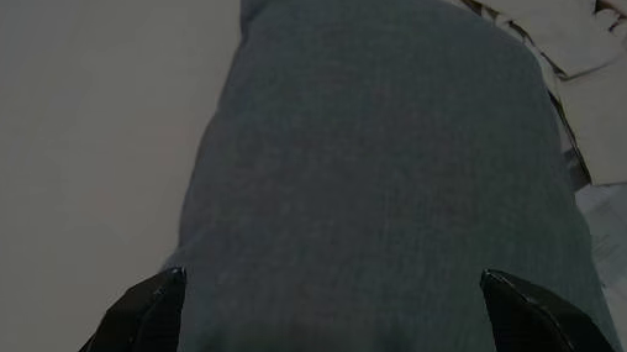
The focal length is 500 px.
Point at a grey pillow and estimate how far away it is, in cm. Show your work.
Position in the image: (391, 211)
Endpoints: (177, 237), (593, 268)
Span in pixels = √((593 − 177)² + (268 − 237)²) = 417 px
True span ≈ 21.7 cm
Distance = focal length × true span ÷ span in pixels = 500 × 21.7 ÷ 417 = 26.0 cm
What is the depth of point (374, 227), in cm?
24.3
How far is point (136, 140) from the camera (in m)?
0.406
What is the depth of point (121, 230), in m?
0.356
